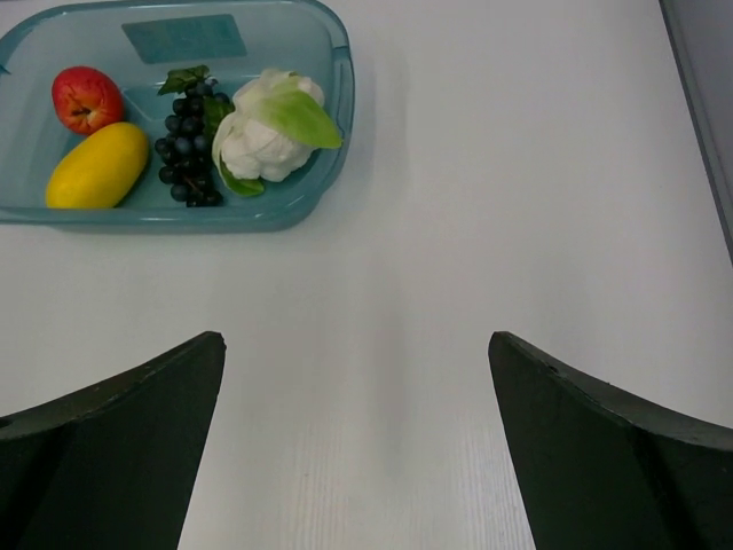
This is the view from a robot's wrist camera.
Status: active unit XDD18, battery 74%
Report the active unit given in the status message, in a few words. Unit XDD18
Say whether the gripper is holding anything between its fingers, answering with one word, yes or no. No
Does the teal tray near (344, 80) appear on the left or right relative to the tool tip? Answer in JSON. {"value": "left"}
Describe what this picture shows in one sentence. A teal container holding what look like a red apple, a yellow mango-like fruit, dark grapes and a white cauliflower sits on a pale surface, with two dark gripper fingers in the foreground.
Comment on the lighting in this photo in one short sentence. The lighting is soft and somewhat dim, with only faint shadows on the pale surface.
